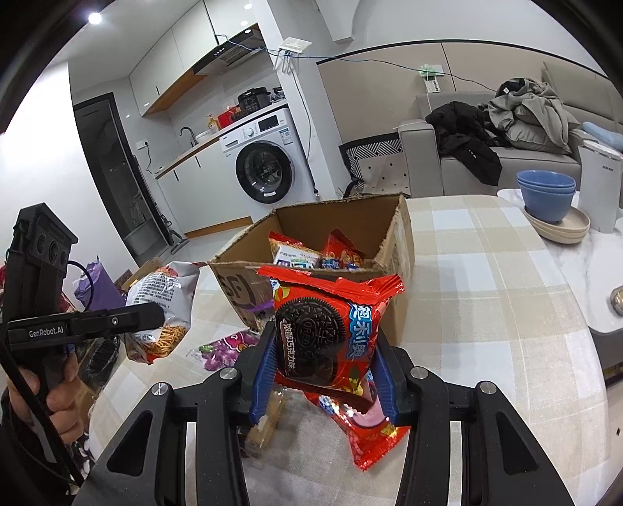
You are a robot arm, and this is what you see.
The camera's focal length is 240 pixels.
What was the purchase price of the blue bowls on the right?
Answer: The photo cannot show that.
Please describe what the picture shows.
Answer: A black gripper holds up a packaged snack above a cloth-covered table with an open carton on it, in a home with a kitchen area and a sofa in the background.
how much behind the spot at (415, 137) is the spot at (180, 203)
No need to be exact.
Answer: 1.52 metres
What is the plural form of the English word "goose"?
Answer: The plural form of "goose" is "geese".
I'd like the distance from the camera to the point at pixel (330, 331). No need to be exact.
Answer: 0.10 metres
Where along the depth axis is the spot at (363, 348), counting from the camera? No need to be exact.
Answer: 0.10 metres
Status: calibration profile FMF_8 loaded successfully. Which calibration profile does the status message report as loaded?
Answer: The loaded calibration profile is FMF_8.
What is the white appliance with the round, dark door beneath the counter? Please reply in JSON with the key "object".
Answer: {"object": "washing machine"}
